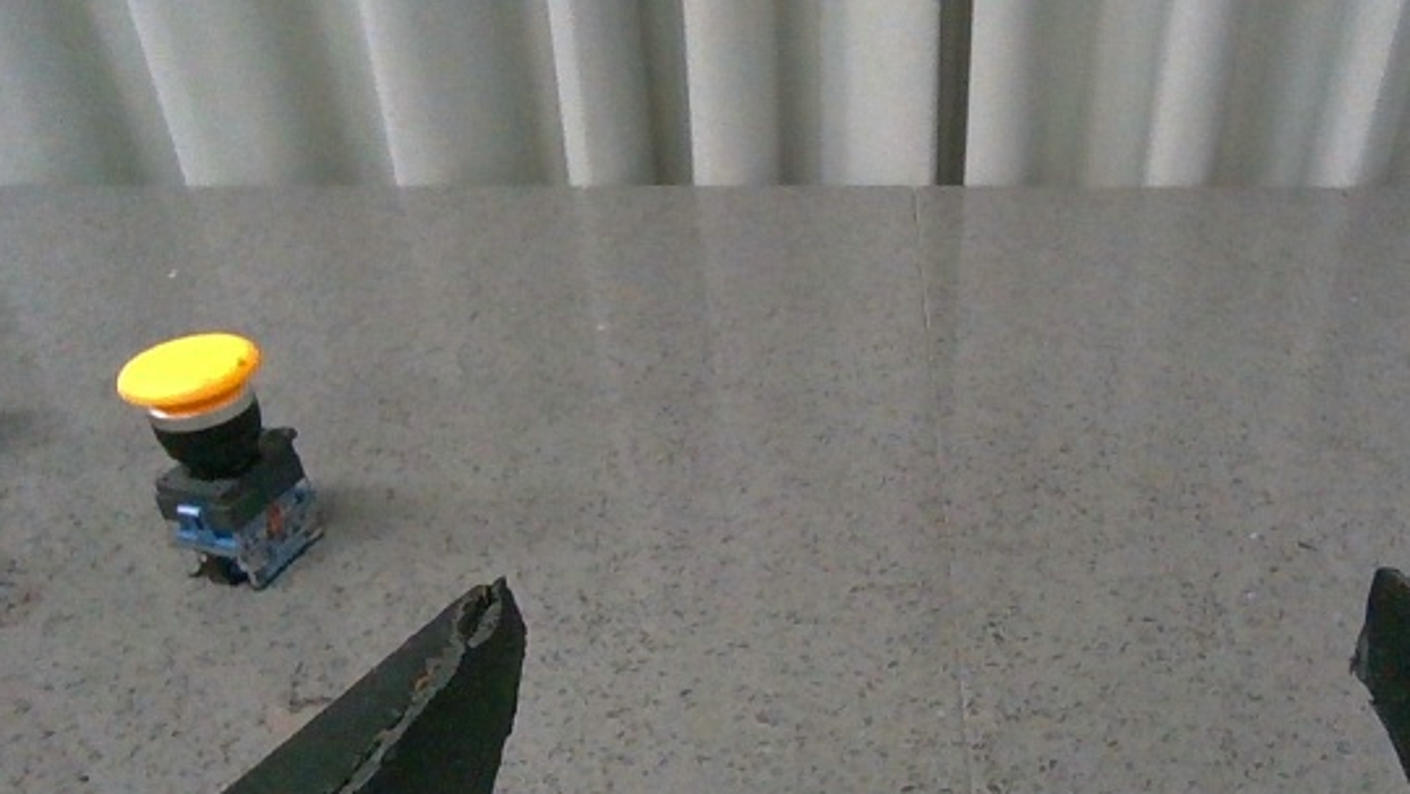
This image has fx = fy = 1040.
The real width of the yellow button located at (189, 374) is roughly 3.8 centimetres.
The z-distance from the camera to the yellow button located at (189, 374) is 31.0 centimetres.
